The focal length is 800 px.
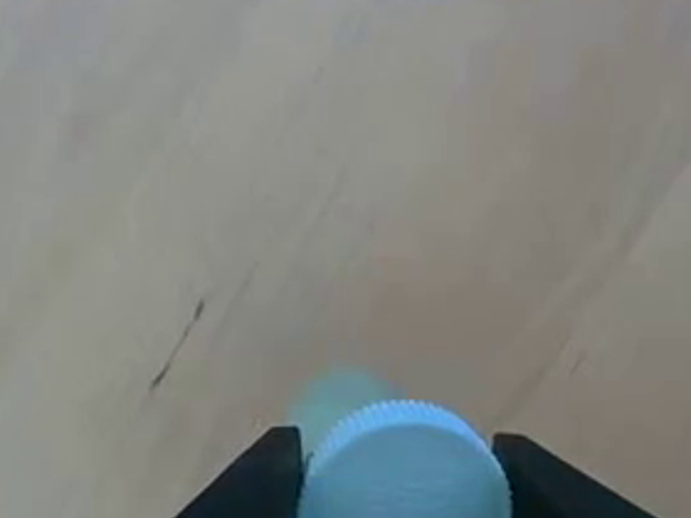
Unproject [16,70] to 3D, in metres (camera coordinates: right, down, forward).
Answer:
(-0.070, -0.040, 0.172)

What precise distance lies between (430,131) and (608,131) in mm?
36

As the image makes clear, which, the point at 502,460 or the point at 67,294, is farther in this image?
the point at 67,294

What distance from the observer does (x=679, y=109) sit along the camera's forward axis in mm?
166

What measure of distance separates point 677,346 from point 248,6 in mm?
113

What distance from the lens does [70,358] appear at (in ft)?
0.548

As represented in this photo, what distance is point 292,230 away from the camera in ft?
0.549

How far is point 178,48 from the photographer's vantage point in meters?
0.171

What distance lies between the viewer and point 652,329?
16.3cm

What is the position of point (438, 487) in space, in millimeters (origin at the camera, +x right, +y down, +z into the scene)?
(11, 26, 90)

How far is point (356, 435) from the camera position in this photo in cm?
9.0

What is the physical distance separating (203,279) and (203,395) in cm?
2.4

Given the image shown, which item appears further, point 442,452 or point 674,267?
point 674,267

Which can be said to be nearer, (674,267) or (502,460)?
(502,460)

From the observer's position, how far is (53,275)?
0.168 m

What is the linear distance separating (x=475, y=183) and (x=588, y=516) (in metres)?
0.099

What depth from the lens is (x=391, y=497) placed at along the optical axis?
90 millimetres

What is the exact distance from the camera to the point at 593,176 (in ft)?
0.544

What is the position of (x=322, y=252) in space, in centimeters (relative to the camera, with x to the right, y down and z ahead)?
(-0.5, -0.1, 16.7)

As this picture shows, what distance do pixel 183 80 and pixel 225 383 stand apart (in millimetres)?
64

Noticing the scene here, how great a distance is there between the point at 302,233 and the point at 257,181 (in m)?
0.014
